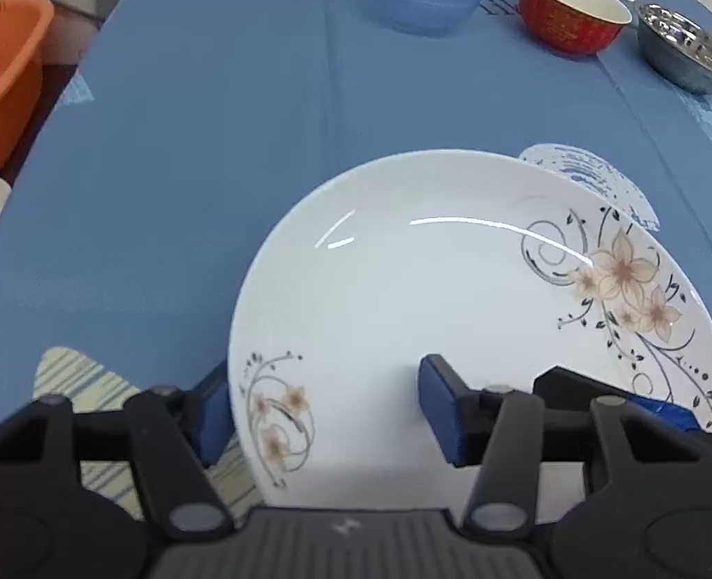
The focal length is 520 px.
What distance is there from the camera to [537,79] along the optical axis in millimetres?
362

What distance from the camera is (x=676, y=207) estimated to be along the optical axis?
305 millimetres

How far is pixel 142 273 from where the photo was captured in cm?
21.5

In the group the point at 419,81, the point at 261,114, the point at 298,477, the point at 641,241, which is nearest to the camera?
the point at 298,477

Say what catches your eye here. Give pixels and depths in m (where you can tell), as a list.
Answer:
- steel bowl (688,48)
- red bowl (571,10): 0.345 m

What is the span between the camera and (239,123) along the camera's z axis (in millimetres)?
278

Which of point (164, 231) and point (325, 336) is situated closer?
point (325, 336)

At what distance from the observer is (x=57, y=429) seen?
0.270ft

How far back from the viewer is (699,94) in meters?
0.422

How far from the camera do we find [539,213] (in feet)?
0.642

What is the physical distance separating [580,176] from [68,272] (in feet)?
0.978

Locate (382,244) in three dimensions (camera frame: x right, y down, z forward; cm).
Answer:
(1.0, -1.6, 18.2)

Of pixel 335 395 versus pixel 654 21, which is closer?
pixel 335 395

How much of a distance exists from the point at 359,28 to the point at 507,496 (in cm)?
37.3

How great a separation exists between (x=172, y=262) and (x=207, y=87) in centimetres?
13.5

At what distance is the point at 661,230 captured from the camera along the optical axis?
0.288 m

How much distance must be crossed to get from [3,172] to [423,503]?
1.706 ft

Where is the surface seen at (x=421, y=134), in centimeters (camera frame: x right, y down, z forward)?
(4.0, -9.2, 29.7)
